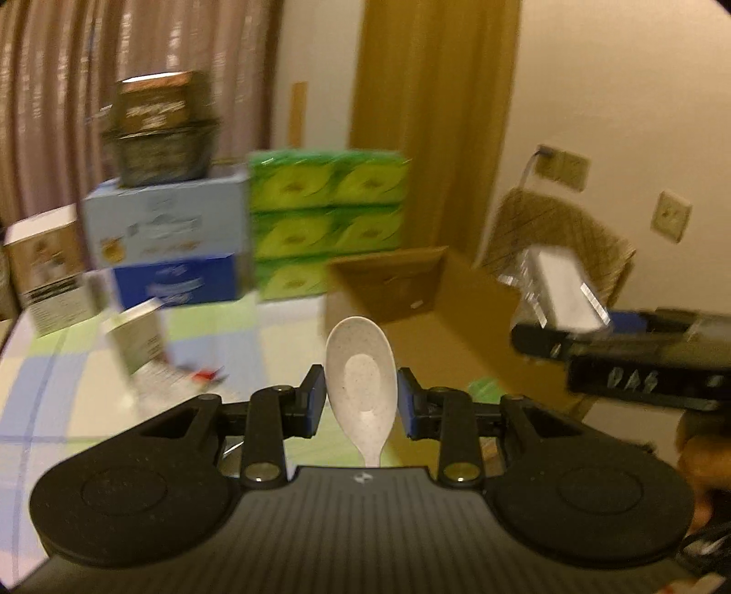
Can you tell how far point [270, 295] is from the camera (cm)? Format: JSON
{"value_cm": 59.5}
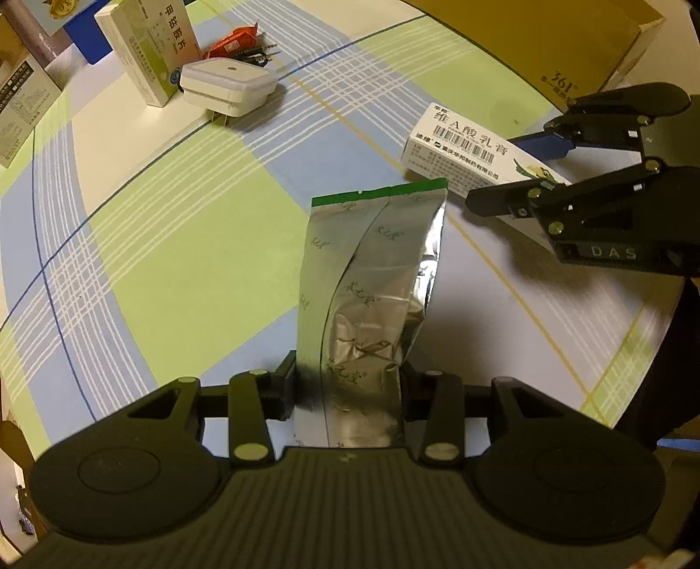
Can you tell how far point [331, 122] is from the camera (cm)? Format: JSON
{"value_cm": 23.2}
